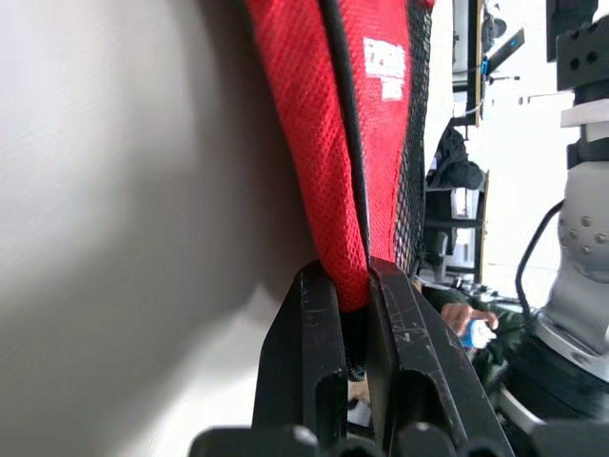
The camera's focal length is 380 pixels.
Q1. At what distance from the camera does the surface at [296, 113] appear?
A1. 6.9 centimeters

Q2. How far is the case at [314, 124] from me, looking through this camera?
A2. 6.8 centimeters

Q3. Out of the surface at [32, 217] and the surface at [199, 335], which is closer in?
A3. the surface at [32, 217]

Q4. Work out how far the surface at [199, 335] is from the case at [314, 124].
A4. 6.5 centimeters

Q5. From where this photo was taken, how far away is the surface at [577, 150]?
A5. 19.8 centimeters

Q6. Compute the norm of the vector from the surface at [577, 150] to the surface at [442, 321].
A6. 18.6 centimeters

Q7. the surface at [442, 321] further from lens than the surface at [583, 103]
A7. no

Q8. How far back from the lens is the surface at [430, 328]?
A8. 6.7 centimeters

